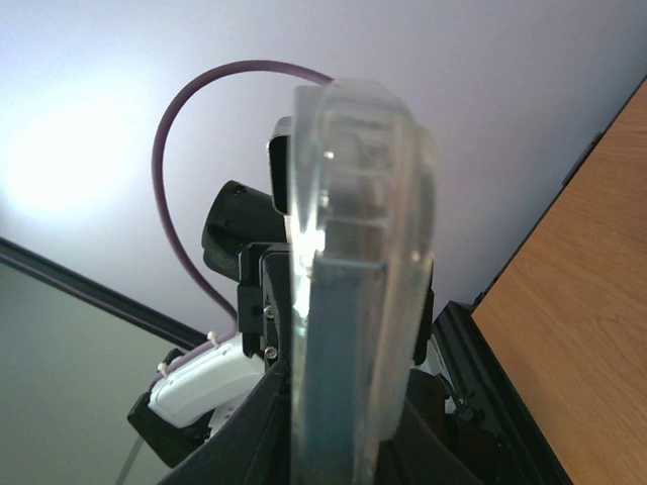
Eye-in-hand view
Prompt: From the camera, how far is the spot at (36,188) (meters)? Digits only.
Response: 0.667

Prompt: With the spot at (602,189) as zero, what's the depth of the spot at (516,124) (meters)? Digits only.
Response: 0.121

Prompt: Is the spot at (477,237) more in the foreground than the spot at (515,414)? Yes or no?
Response: No

Prompt: How far from the camera would you say the spot at (601,319) is (meters)? Digits only.
Response: 0.381

Prompt: What's the depth to the spot at (191,393) (meters)? Digits only.
Response: 0.404

